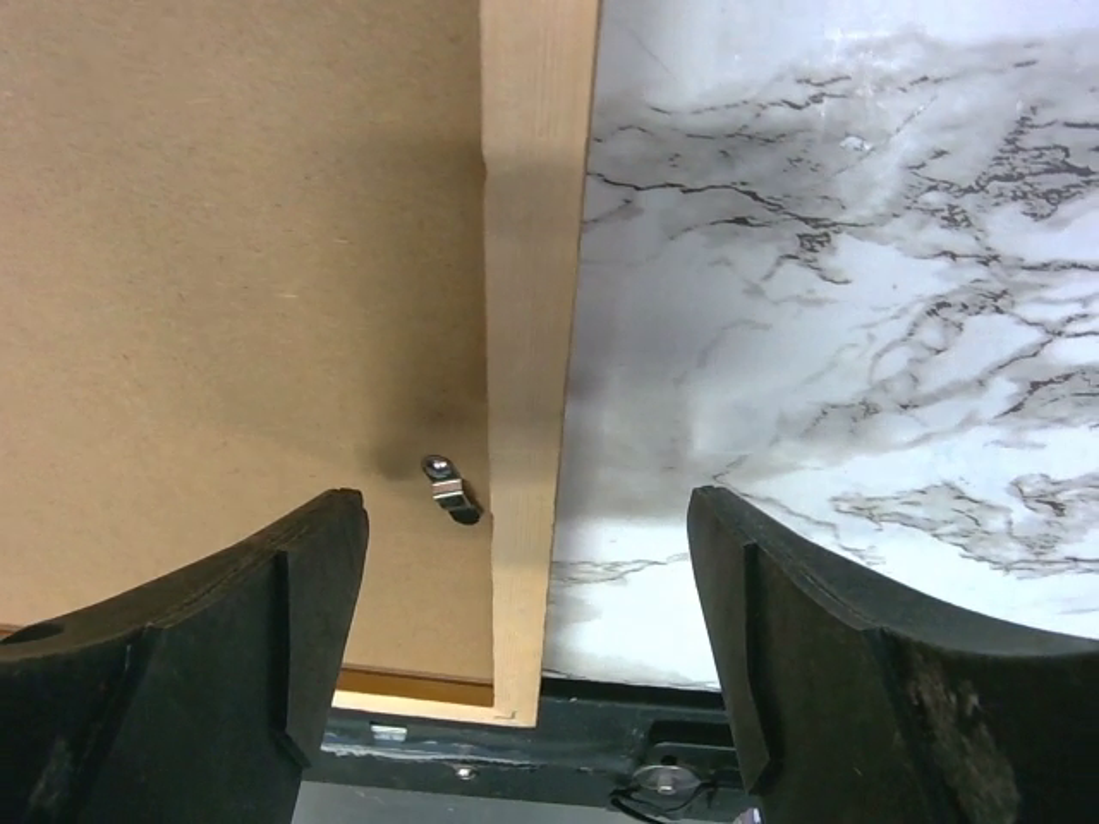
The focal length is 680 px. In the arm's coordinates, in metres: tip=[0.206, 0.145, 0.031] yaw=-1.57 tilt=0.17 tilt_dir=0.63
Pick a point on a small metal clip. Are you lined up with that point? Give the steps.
Small metal clip: at (452, 493)
Spot straight below the gripper: (530, 479)
Error right in the image ≈ -0.022 m
Error up in the image ≈ -0.015 m
Image right, in the arm's axes = (cos(yaw), sin(yaw)) = (cos(-1.57), sin(-1.57)) = (0.001, -1.000)
Image up, in the arm's axes = (-sin(yaw), cos(yaw)) = (1.000, 0.001)
Move = error right × image right + error up × image up = -0.022 × (0.001, -1.000) + (-0.015) × (1.000, 0.001) = (-0.015, 0.022) m
Target = tip + move = (0.206, 0.145) + (-0.015, 0.022) = (0.191, 0.167) m
Distance to move = √((-0.015)² + 0.022²) = 0.027 m
Lined up (within 0.02 m)? 0.027 ≥ 0.02, so no
